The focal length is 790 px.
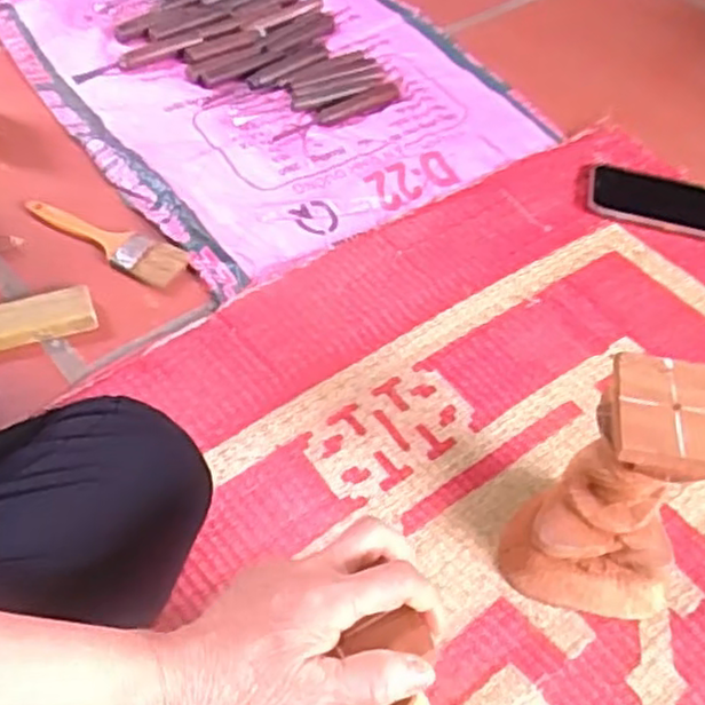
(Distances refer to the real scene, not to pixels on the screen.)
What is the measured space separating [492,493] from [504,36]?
2.107ft

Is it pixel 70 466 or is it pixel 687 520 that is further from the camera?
pixel 687 520

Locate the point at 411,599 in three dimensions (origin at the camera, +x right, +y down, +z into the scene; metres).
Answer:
(0.028, 0.118, 0.375)

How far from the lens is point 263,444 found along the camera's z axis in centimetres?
63.6

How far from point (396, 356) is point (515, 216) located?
0.224 meters

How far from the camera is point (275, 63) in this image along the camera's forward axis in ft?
3.099

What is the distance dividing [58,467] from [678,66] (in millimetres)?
854

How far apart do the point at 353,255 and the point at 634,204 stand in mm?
304

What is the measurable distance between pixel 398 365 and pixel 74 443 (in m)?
0.296

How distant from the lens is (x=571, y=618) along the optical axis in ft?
1.849

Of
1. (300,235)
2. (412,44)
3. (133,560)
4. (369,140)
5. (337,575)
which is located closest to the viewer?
(337,575)

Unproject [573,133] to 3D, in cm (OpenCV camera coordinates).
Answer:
(24.8, -24.5, 90.1)

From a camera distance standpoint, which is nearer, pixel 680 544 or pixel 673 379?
pixel 673 379

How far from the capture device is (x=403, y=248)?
765 mm

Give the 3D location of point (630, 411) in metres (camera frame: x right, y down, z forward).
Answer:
(0.165, 0.035, 0.473)

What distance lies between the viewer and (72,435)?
19.06 inches

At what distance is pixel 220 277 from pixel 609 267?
37.3 cm

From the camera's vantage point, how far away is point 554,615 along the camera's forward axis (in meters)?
0.565

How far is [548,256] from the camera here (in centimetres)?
77.6

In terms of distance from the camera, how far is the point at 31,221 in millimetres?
780

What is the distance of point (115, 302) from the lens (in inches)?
28.33

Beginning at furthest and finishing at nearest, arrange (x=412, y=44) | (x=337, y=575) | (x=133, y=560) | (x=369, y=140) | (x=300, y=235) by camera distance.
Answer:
(x=412, y=44) > (x=369, y=140) > (x=300, y=235) > (x=133, y=560) > (x=337, y=575)

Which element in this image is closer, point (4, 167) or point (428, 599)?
point (428, 599)
